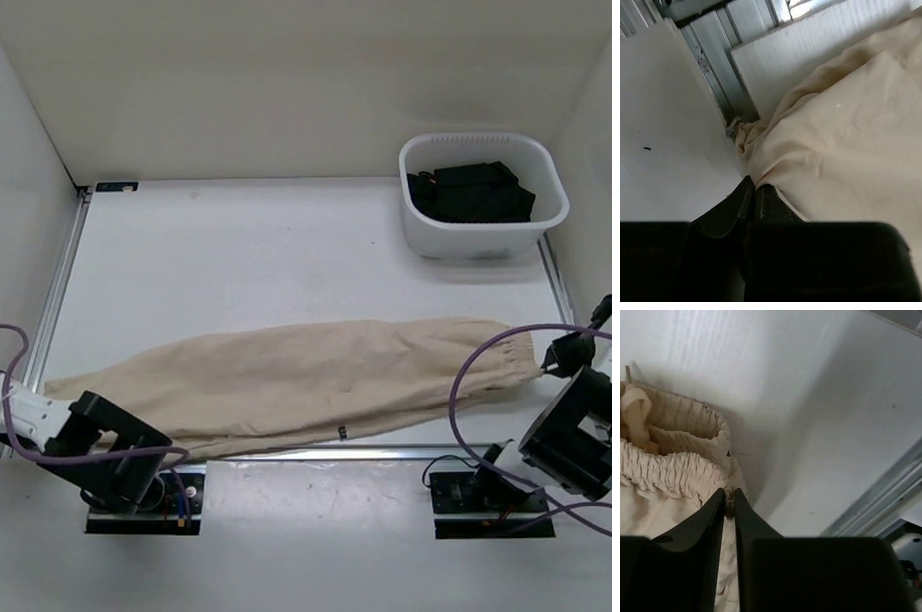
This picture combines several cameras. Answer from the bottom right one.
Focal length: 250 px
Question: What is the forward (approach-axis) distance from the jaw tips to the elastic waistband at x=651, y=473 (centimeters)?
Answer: Along where the gripper points, the separation between its tips and the elastic waistband at x=651, y=473 is 2.3 cm.

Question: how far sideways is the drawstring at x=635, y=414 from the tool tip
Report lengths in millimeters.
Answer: Measured sideways from the fingers, the position of the drawstring at x=635, y=414 is 69 mm to the left.

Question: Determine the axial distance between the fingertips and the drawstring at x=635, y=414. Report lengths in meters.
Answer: The drawstring at x=635, y=414 lies ahead of the gripper tips, along the gripper axis, by 0.057 m.

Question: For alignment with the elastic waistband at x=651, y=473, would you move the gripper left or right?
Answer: With the gripper as reference, the elastic waistband at x=651, y=473 sits to the left.

